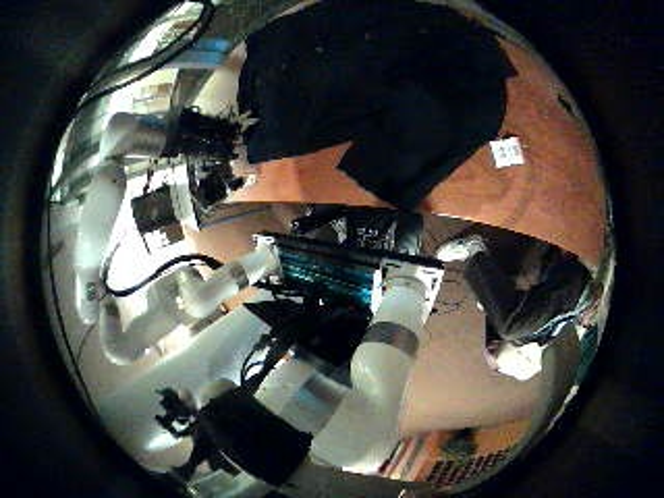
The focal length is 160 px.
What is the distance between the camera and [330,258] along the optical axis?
40.3 centimetres

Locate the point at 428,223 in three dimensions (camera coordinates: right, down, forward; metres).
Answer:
(0.598, -0.130, 0.818)

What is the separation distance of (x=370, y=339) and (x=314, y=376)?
0.094 meters

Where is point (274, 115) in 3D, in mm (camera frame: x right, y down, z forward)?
(-107, -269, 254)

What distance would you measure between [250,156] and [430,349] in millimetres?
1781

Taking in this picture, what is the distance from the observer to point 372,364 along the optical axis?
0.161 meters

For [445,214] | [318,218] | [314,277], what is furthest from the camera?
[318,218]

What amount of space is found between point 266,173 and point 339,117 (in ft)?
0.719

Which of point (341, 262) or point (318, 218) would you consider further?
point (318, 218)

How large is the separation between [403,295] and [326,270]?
0.216 metres

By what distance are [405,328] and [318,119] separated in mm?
366

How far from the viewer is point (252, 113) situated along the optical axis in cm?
25.7

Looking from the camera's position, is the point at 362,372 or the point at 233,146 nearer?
the point at 362,372

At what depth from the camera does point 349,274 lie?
389mm

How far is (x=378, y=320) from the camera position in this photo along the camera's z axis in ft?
0.761

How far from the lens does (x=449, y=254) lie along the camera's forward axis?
2.489 feet

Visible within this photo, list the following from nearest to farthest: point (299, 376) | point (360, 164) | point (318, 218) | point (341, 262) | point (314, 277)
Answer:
1. point (299, 376)
2. point (360, 164)
3. point (341, 262)
4. point (314, 277)
5. point (318, 218)

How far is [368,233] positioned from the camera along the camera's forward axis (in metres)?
0.379

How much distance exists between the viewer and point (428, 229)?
2.721 ft

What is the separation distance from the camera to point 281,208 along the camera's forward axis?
1482 mm

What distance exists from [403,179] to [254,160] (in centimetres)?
34.4

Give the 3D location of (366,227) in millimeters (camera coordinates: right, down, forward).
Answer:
(96, -44, 376)

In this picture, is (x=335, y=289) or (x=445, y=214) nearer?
(x=445, y=214)
